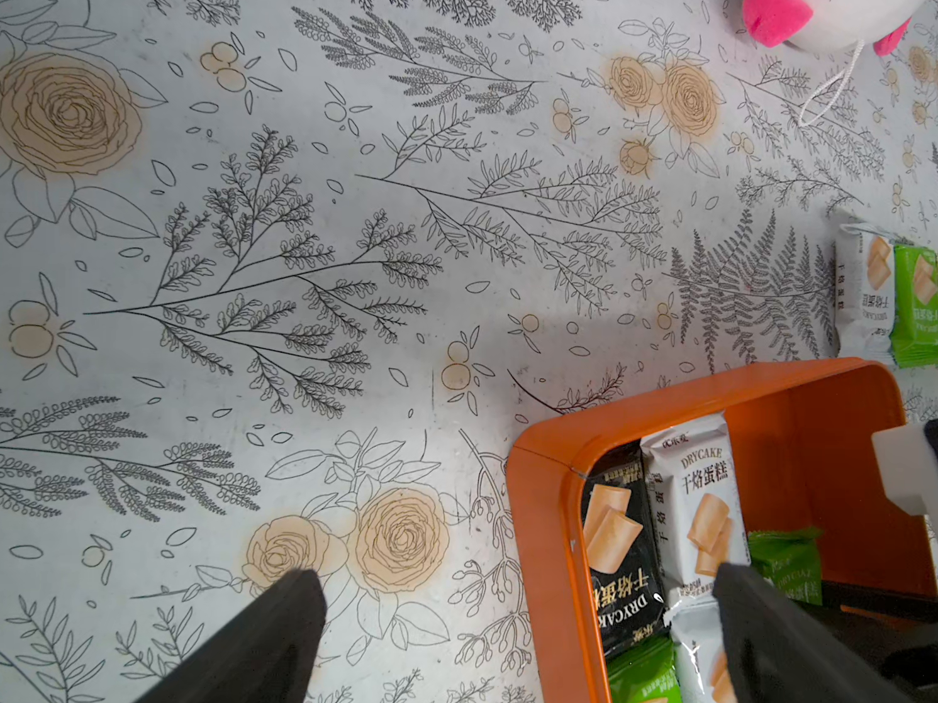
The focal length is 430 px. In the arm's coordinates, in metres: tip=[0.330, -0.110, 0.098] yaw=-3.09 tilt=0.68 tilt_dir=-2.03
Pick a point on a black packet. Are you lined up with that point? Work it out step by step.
Black packet: at (630, 603)
Going straight down, the gripper lands at: (432, 498)
Error right in the picture ≈ 0.073 m
Error up in the picture ≈ -0.038 m
Picture right, in the arm's axes = (cos(yaw), sin(yaw)) = (cos(-3.09), sin(-3.09)) = (-0.999, -0.052)
Picture up, in the arm's axes = (-sin(yaw), cos(yaw)) = (0.052, -0.999)
Move = error right * picture right + error up * picture up = 0.073 * (-0.999, -0.052) + (-0.038) * (0.052, -0.999) = (-0.075, 0.034) m
Goal = tip + move = (0.330, -0.110) + (-0.075, 0.034) = (0.255, -0.076) m
Length of the move = sqrt((-0.075)^2 + 0.034^2) = 0.082 m
Lined up (within 0.02 m)? 0.082 >= 0.02, so no
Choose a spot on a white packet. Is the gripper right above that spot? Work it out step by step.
White packet: at (689, 454)
Going straight down, the gripper lands at: (432, 498)
Error right in the picture ≈ 0.105 m
Error up in the picture ≈ 0.016 m
Picture right, in the arm's axes = (cos(yaw), sin(yaw)) = (cos(-3.09), sin(-3.09)) = (-0.999, -0.052)
Picture up, in the arm's axes = (-sin(yaw), cos(yaw)) = (0.052, -0.999)
Move = error right * picture right + error up * picture up = 0.105 * (-0.999, -0.052) + 0.016 * (0.052, -0.999) = (-0.104, -0.021) m
Goal = tip + move = (0.330, -0.110) + (-0.104, -0.021) = (0.226, -0.131) m
Length of the move = sqrt((-0.104)^2 + (-0.021)^2) = 0.106 m
Lined up (within 0.02 m)? 0.106 >= 0.02, so no
